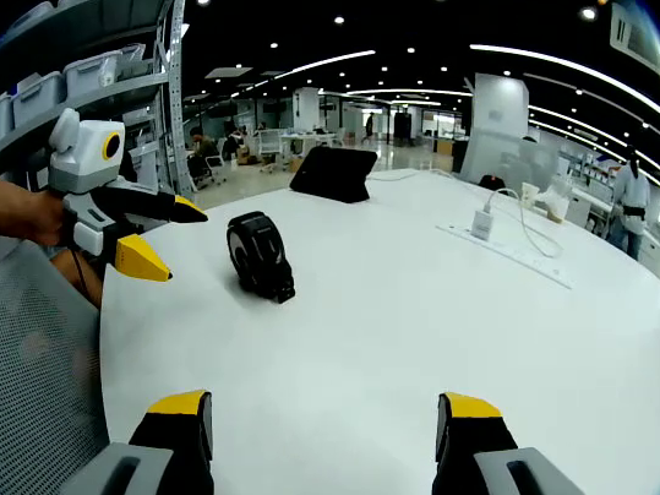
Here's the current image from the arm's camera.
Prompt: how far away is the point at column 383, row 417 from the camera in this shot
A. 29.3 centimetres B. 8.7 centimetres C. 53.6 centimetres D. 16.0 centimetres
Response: D

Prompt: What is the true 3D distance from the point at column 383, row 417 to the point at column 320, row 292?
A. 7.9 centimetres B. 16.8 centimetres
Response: B

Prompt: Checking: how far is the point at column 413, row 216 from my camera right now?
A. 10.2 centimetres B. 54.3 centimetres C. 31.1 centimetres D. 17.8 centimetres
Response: B

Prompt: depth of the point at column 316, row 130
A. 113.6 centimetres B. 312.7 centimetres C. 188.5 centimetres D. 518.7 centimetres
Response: D

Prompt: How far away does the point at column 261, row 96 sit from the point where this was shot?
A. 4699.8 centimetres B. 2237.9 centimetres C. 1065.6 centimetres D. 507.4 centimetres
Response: D

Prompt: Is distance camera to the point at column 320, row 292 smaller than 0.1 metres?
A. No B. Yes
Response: A

